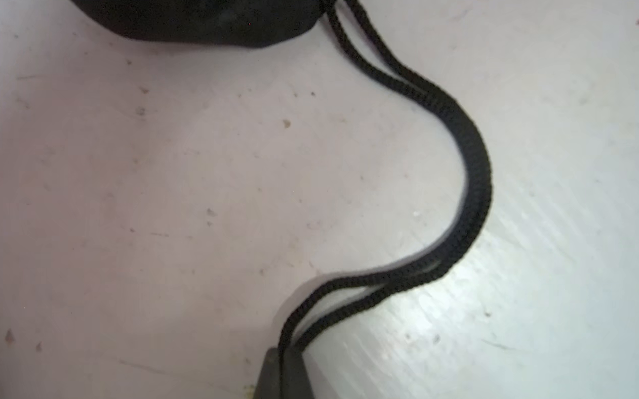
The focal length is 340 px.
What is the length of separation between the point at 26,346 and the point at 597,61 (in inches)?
7.44

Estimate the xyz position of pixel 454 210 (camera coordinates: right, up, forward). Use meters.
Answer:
(0.039, -0.003, 0.107)

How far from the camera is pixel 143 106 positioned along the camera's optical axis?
9.7 cm

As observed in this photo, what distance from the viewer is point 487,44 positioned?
10.7cm

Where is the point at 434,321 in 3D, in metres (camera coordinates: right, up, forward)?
(0.033, -0.033, 0.106)

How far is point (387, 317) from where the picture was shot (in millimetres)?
105

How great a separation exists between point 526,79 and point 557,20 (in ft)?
0.06

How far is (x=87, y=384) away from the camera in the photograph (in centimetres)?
9.7

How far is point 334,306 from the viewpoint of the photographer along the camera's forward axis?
0.340 ft

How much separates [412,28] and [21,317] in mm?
144

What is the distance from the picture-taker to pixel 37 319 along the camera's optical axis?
0.313ft

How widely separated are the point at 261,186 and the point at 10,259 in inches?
3.12

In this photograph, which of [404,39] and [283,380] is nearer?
[283,380]

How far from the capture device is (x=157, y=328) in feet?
0.32

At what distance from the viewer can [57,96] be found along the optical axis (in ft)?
0.31

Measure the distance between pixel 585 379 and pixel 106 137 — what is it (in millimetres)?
156

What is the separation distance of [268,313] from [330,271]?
0.072 ft

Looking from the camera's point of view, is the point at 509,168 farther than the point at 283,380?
Yes

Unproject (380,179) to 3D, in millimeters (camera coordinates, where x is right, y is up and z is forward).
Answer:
(17, 6, 104)

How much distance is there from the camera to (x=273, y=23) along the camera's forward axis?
8.5 cm
